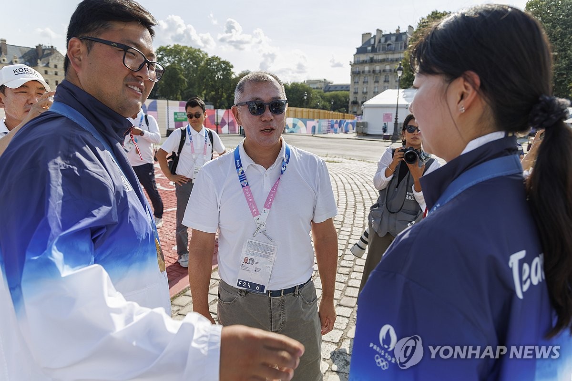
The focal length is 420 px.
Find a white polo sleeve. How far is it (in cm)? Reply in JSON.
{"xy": [323, 195], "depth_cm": 139.4}
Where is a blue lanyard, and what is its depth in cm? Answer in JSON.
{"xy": [97, 136], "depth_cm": 90.8}
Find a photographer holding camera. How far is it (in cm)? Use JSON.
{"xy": [397, 192], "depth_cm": 193.9}
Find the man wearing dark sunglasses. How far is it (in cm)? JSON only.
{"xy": [265, 227], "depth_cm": 128.9}
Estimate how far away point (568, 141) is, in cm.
70.2
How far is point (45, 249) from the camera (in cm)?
68.2
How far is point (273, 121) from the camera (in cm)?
135.7
